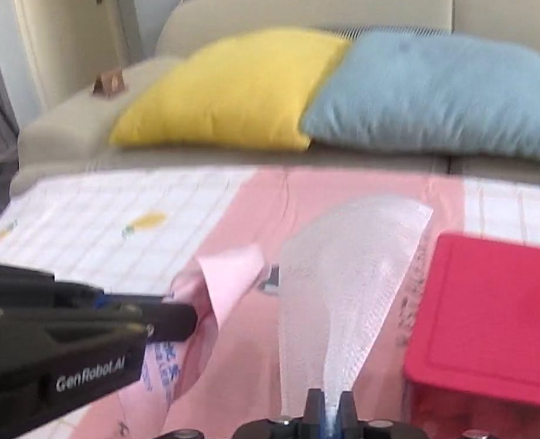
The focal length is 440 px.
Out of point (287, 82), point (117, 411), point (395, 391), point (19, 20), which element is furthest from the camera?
point (19, 20)

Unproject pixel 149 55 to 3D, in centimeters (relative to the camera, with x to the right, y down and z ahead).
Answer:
(-52.7, -70.9, 174.8)

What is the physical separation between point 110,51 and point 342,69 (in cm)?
272.4

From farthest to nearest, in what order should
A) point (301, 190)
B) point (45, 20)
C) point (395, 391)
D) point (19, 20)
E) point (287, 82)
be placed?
point (45, 20)
point (19, 20)
point (287, 82)
point (301, 190)
point (395, 391)

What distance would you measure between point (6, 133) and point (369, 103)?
7.843 ft

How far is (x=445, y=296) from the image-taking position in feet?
0.677

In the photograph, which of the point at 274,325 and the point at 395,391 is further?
the point at 274,325

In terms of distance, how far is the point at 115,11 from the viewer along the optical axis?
2.791m

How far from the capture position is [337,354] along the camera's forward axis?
134 mm

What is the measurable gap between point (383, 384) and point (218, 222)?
0.308m

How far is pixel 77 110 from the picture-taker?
3.375ft

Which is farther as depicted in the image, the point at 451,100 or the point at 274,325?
the point at 451,100

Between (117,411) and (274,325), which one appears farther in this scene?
(274,325)

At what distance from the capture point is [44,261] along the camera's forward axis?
55.6cm

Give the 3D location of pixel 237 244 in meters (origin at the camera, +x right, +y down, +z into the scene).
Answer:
(-0.036, 0.028, 0.491)

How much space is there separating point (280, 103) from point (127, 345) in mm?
593

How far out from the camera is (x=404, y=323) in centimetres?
34.5

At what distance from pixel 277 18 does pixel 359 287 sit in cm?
129.9

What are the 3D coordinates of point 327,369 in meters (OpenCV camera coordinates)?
(0.017, 0.046, 0.130)

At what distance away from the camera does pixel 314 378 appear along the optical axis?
0.426ft

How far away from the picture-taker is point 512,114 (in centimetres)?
53.5

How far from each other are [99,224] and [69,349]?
539 millimetres

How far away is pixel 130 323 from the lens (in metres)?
0.136
